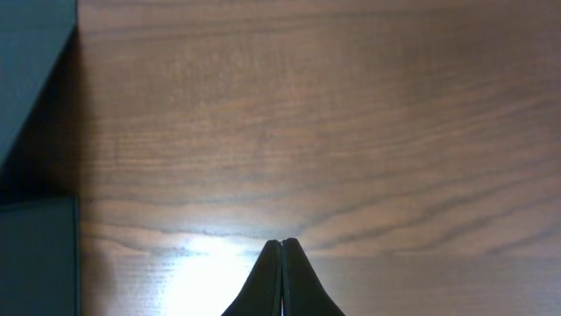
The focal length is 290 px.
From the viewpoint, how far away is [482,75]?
0.708 ft

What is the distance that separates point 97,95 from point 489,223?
0.354 meters

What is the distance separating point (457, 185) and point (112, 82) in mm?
312

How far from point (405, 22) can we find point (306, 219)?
6.97 inches

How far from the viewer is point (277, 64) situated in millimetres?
240

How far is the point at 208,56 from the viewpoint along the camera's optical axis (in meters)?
0.250

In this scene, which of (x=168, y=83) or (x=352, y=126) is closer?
(x=352, y=126)

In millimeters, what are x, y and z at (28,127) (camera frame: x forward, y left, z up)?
(280, 248, 29)

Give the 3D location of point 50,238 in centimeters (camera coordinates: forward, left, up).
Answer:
(24.3, 19.6, -7.0)

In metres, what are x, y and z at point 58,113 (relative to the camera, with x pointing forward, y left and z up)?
(0.274, 0.214, 0.042)

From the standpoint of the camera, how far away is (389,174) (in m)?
0.228

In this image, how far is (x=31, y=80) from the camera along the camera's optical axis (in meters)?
0.239

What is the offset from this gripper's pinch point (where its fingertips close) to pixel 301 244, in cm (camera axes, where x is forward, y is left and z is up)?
(14.5, -2.0, -3.9)

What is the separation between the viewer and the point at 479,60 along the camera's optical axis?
216mm

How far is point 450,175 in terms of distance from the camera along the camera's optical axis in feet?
0.723

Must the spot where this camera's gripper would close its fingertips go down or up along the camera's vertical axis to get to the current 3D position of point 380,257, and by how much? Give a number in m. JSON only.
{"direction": "down", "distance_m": 0.047}

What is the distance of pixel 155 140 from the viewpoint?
0.259m

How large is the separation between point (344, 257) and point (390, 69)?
0.514 ft

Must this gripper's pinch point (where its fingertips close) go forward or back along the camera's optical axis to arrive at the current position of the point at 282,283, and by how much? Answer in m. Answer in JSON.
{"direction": "back", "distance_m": 0.024}

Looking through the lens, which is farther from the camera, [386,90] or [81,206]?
[81,206]

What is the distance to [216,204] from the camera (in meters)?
0.251

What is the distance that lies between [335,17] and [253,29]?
6.9 centimetres

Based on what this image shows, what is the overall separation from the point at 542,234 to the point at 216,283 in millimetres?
261

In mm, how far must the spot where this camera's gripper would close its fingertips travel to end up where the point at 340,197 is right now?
148

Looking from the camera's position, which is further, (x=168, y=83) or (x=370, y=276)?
(x=168, y=83)
